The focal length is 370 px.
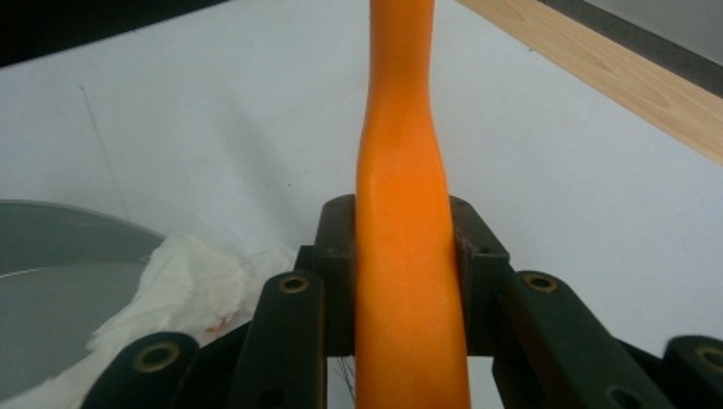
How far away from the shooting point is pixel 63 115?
0.786 ft

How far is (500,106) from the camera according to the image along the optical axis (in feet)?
0.803

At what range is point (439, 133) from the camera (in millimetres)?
231

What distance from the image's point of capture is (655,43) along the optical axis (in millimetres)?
1275

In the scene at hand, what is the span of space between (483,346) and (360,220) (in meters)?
0.038

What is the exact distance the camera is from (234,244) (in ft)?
0.614

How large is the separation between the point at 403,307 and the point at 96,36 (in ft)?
1.142

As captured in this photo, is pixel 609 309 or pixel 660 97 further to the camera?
pixel 660 97

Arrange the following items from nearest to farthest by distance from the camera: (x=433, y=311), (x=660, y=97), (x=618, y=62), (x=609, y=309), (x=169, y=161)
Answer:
(x=433, y=311)
(x=609, y=309)
(x=169, y=161)
(x=660, y=97)
(x=618, y=62)

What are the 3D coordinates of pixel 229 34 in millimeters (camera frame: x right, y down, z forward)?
(-104, -133, 291)

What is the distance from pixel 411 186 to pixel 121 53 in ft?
0.948

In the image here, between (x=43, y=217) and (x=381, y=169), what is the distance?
0.202m

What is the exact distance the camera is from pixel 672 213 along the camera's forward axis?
0.652 feet

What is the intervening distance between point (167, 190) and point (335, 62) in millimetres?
146

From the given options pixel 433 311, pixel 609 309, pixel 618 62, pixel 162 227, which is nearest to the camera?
pixel 433 311

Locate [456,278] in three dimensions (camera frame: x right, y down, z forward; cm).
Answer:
(2.1, 1.6, 8.0)

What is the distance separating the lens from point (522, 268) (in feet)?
0.594

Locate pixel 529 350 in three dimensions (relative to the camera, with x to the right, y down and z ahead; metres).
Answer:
(0.027, 0.024, 0.060)

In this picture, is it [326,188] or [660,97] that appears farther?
[660,97]

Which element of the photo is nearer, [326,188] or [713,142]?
[326,188]

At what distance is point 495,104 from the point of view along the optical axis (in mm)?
245

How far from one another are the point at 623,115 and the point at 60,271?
1.105ft

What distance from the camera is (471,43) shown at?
0.284 meters
